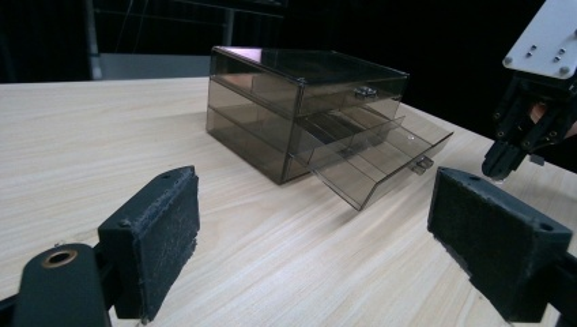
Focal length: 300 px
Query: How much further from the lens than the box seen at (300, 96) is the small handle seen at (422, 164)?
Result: Looks like 5.3 centimetres.
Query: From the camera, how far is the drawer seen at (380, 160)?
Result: The depth is 40.8 centimetres.
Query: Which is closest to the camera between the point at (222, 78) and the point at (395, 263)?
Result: That's the point at (395, 263).
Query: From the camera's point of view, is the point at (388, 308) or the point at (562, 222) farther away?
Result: The point at (562, 222) lies farther out.
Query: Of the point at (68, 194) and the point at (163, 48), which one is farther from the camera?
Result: It's the point at (163, 48).
